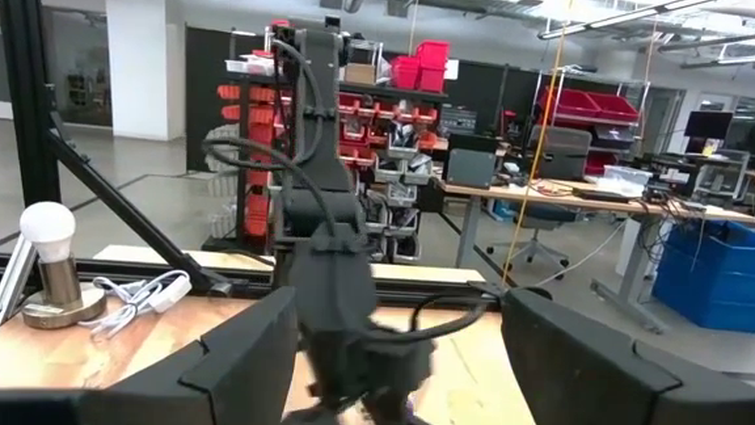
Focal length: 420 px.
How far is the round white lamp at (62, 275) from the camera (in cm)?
54.1
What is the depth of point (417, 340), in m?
0.353
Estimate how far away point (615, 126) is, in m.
4.668
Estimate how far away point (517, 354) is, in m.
0.095
